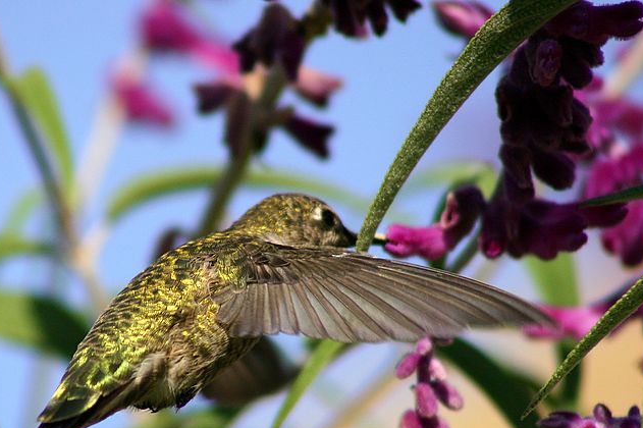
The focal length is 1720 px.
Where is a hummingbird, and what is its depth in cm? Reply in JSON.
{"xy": [252, 304], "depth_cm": 28.6}
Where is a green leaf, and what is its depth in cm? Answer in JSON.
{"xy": [210, 175], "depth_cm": 39.1}
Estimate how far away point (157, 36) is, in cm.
52.0
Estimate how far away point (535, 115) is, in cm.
25.0
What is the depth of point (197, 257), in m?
0.305
